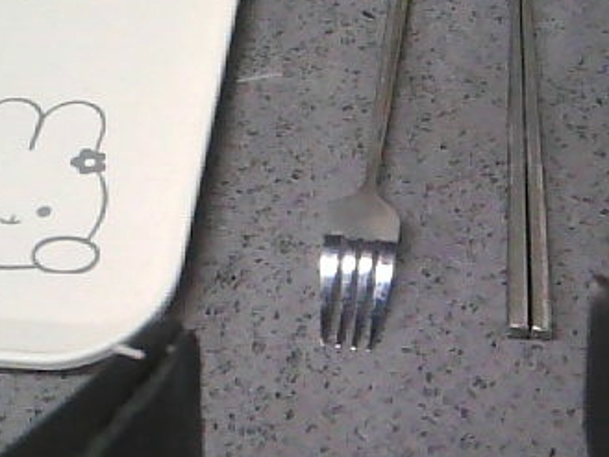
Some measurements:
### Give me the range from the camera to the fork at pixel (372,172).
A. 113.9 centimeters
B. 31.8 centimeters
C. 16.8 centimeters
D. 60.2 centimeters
B

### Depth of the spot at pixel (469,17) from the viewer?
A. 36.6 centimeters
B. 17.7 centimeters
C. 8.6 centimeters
A

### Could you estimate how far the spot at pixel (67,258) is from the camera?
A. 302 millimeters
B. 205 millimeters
A

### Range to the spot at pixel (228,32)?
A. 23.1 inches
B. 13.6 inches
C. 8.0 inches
B

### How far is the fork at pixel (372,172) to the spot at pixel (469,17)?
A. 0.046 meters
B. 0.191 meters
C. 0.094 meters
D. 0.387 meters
C

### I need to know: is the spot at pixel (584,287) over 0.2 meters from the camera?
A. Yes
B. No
A

